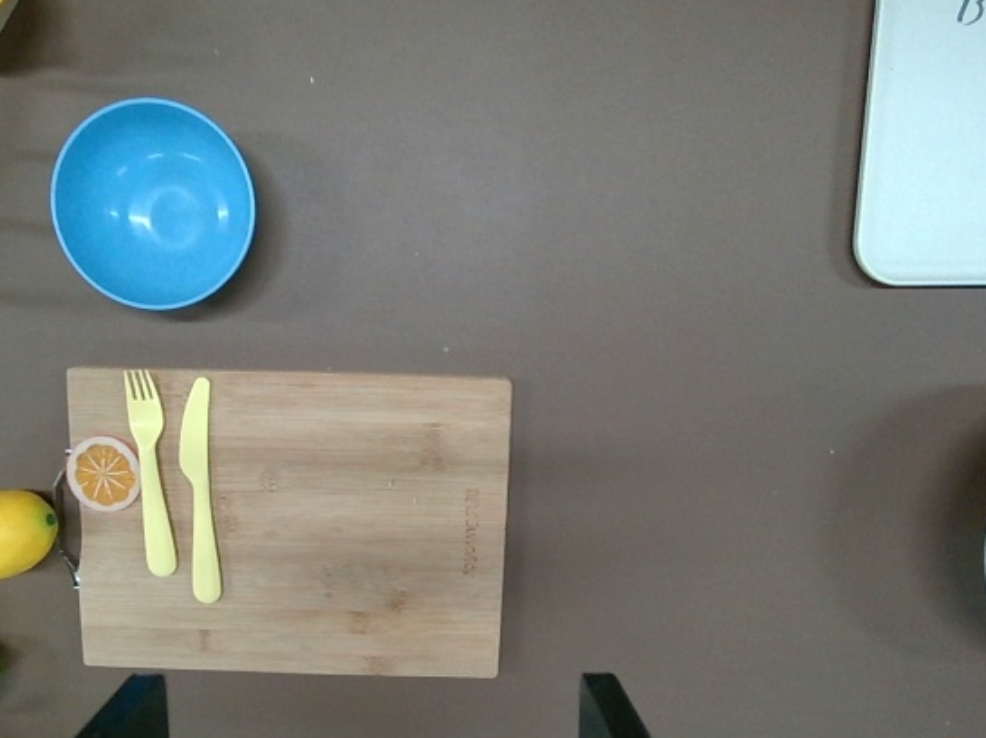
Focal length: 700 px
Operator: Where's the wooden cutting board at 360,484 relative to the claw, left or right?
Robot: left
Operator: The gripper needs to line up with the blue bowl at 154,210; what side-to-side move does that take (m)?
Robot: 0.182 metres to the left
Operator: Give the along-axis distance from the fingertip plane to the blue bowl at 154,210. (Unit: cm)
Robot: 35.6 centimetres
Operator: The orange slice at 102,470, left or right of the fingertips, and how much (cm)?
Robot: 23.1 centimetres to the left
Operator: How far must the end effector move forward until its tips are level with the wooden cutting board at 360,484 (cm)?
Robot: 37.0 centimetres
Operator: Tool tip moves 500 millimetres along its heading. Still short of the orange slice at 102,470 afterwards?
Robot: no
